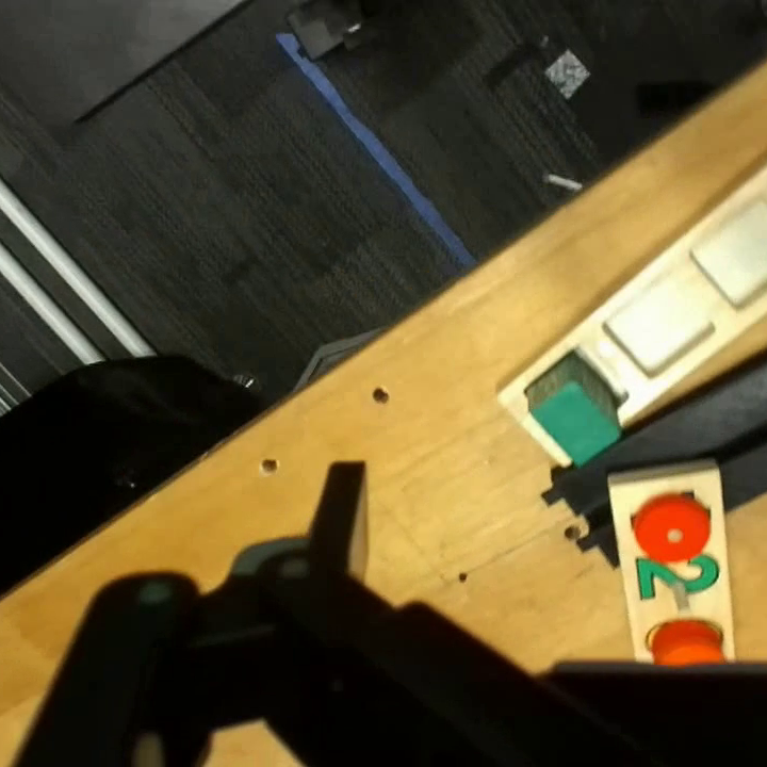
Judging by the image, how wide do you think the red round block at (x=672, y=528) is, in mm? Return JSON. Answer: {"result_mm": 37}
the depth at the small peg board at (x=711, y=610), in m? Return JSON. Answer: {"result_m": 0.416}
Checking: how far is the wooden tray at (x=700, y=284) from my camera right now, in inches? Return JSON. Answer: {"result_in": 14.3}
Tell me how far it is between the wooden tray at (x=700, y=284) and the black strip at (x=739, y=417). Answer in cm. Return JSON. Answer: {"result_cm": 7.0}
